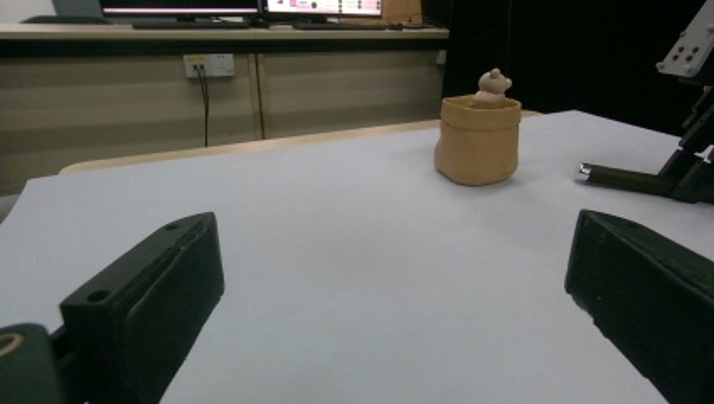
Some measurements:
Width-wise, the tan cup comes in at 76 millimeters.
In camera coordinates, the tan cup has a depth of 347 millimeters.
